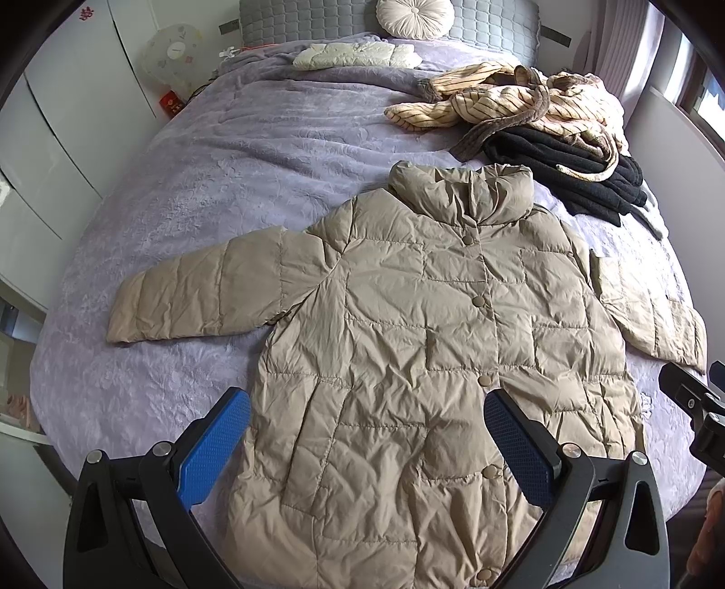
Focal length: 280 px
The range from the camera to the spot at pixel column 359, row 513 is twenty centimetres.
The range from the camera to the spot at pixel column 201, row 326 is thirty-three centimetres.
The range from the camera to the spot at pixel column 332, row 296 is thirty-one centimetres.
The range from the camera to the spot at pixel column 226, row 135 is sixty-one centimetres.
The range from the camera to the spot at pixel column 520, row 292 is thirty-one centimetres.
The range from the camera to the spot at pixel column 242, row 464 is twenty-three centimetres.
